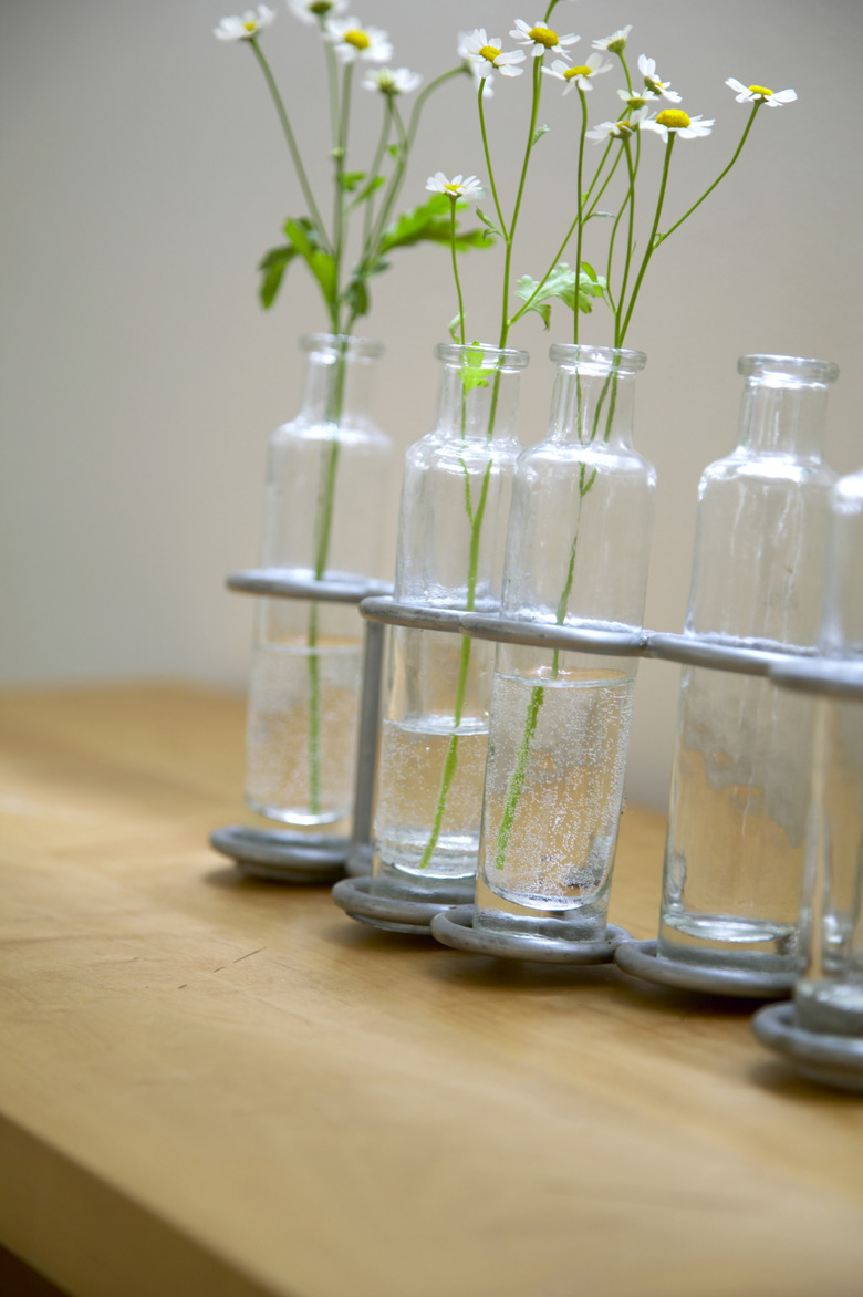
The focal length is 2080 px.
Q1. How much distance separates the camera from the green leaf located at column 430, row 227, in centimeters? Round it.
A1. 55 centimeters

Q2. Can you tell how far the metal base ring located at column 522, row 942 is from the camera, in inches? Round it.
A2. 18 inches

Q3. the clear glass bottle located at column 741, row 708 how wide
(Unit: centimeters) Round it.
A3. 3 centimeters

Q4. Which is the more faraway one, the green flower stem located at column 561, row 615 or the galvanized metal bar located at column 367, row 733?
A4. the galvanized metal bar

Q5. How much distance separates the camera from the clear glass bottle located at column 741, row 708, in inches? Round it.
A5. 18 inches

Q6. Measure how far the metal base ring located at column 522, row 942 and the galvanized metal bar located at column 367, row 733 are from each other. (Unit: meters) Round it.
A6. 0.10 meters

